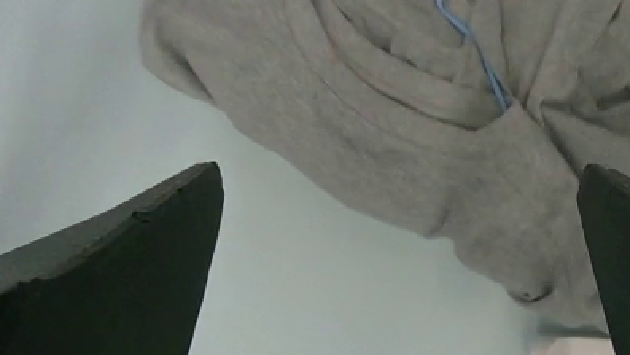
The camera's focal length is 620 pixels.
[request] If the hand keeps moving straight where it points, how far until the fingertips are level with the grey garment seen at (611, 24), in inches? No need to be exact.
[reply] 8 inches.
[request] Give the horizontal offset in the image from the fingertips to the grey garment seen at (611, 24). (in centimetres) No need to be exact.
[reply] Right: 13 centimetres.
